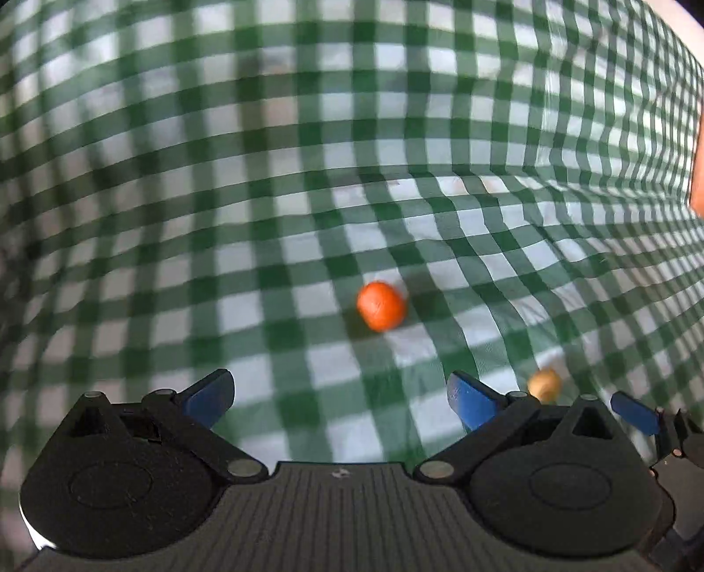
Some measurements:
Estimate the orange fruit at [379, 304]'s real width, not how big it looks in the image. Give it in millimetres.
~31mm
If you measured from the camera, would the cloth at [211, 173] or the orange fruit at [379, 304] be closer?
The orange fruit
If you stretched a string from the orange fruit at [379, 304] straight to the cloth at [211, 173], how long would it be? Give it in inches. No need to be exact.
~9in
